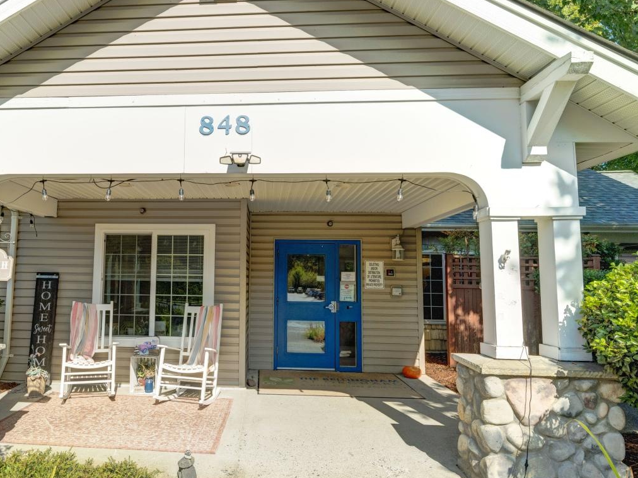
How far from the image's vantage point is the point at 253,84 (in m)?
3.79

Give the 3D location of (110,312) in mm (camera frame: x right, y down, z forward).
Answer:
(-2886, 1009, 5802)

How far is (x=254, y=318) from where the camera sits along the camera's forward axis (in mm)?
7203

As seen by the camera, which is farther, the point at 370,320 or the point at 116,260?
the point at 370,320

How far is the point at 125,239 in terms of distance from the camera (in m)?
6.05

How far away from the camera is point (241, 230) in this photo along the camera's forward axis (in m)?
6.17

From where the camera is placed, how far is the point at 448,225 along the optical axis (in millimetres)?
8018

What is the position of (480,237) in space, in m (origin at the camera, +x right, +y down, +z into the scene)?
(1.27, -0.02, 4.06)

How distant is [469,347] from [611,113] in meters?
5.24

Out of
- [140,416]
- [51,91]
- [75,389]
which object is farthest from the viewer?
[75,389]

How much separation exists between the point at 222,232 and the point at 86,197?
197 cm

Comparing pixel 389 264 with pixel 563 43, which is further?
pixel 389 264

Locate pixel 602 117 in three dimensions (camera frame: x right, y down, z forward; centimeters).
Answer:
(217, -97, 412)

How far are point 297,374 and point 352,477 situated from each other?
345cm

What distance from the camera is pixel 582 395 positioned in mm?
3759

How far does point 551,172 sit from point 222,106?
265 cm

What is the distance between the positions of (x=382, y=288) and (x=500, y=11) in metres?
4.57

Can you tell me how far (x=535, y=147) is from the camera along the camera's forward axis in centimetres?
386

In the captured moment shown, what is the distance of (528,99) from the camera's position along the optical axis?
3.90 m

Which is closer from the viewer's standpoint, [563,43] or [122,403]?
[563,43]

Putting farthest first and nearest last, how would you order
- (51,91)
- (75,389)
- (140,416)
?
(75,389)
(140,416)
(51,91)

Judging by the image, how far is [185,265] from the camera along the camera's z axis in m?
6.09

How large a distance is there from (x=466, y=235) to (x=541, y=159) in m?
4.97
